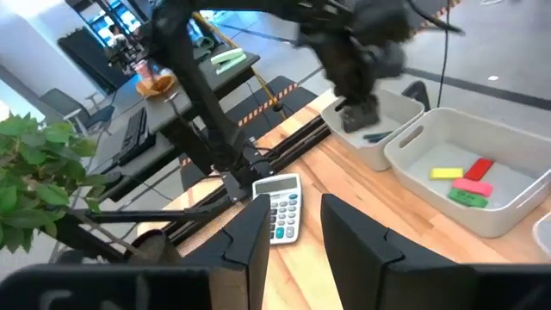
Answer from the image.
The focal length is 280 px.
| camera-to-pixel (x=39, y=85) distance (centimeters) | 402 |
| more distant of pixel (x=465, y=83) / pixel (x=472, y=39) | pixel (x=472, y=39) |
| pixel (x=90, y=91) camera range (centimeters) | 436 |
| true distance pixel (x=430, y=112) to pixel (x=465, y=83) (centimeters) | 171 |
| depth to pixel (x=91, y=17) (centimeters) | 385 |
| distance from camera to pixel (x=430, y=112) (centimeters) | 49 |
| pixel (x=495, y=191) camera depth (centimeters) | 42 |
